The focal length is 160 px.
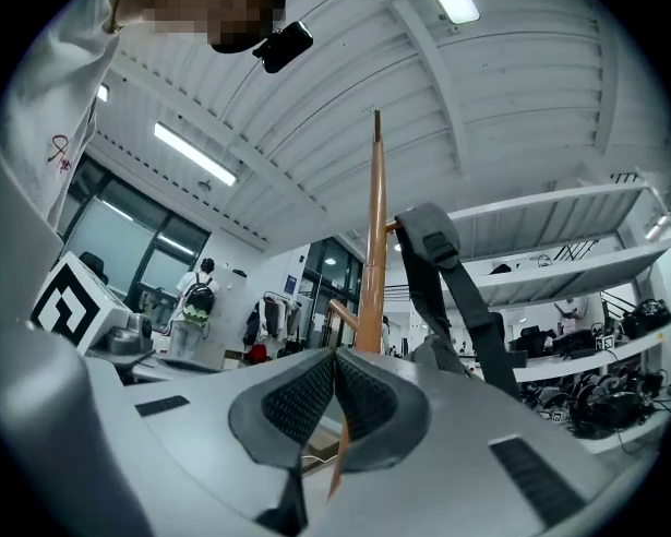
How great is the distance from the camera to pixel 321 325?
5.062 meters

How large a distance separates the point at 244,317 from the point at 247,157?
9.230 ft

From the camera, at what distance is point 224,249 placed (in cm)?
294.9

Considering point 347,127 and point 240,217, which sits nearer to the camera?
point 347,127

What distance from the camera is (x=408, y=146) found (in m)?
1.363

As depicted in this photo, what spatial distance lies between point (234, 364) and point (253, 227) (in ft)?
8.996

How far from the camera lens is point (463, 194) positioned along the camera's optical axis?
1.532m

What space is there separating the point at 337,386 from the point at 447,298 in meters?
1.020

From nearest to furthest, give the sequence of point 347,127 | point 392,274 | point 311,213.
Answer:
point 347,127
point 311,213
point 392,274

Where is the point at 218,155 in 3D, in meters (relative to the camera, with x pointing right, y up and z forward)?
(-1.541, 1.493, 1.640)

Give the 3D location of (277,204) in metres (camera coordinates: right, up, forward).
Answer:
(-0.933, 1.032, 2.472)

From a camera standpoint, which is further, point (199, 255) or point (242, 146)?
point (199, 255)

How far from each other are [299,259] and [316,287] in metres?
1.213

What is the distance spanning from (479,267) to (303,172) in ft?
11.696

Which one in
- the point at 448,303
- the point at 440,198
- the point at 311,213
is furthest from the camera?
the point at 311,213

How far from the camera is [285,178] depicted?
75.42 inches

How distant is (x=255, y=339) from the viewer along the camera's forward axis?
2.945 meters

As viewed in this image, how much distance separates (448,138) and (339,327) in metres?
5.845

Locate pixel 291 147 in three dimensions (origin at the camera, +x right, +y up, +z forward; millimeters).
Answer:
(-491, 1362, 1576)

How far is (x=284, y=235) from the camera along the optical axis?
10.561 feet

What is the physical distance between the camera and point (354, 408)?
0.081m

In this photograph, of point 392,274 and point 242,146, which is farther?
point 392,274

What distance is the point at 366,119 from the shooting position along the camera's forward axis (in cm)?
120.7
